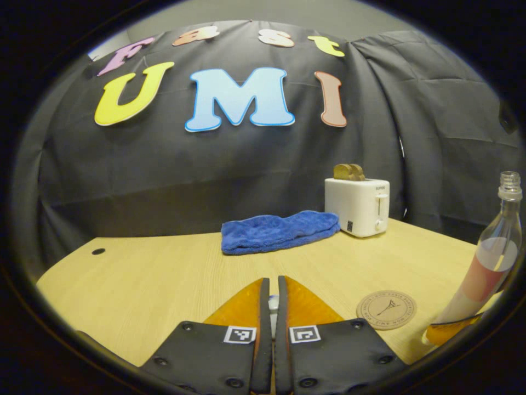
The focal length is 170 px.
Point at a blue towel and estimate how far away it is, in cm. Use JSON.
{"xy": [263, 233], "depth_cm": 46.1}
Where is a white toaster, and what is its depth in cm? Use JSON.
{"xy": [355, 198], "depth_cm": 40.8}
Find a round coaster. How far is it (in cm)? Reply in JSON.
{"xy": [387, 306], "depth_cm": 16.2}
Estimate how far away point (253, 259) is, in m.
0.371
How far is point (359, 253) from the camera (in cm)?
34.3
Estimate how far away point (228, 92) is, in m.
0.473
